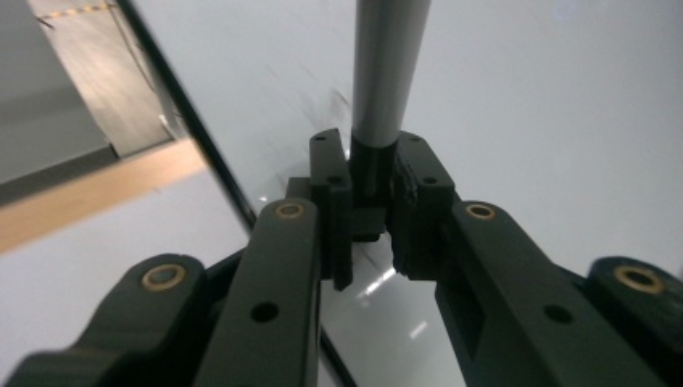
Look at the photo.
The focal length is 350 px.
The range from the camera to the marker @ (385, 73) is seven centimetres.
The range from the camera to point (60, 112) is one hundred twenty centimetres.
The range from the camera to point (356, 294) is ten centimetres.
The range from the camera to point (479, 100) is fifteen centimetres.
